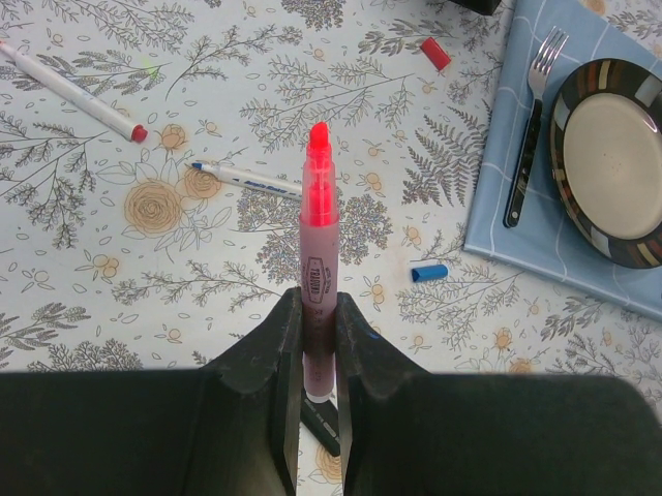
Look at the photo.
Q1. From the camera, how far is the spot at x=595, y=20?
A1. Approx. 44.0 cm.

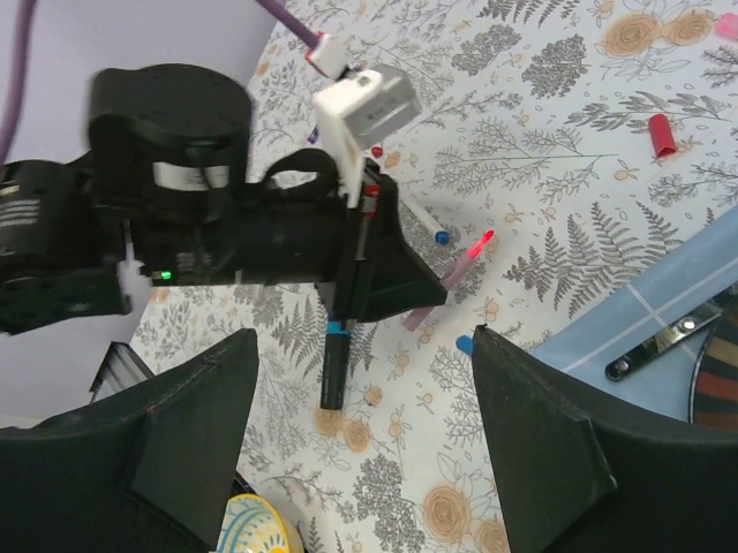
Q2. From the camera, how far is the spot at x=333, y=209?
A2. Approx. 27.3 cm.

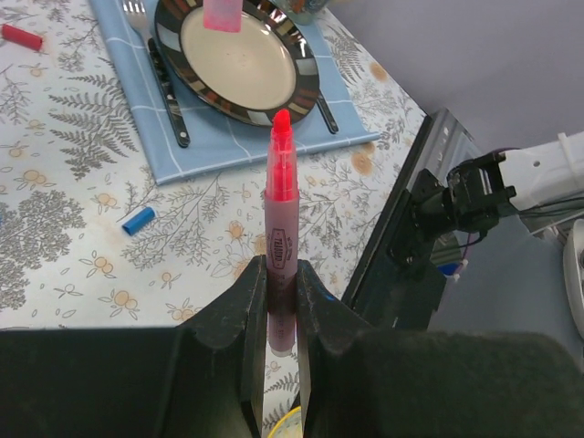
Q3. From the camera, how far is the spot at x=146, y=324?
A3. Approx. 31.6 cm.

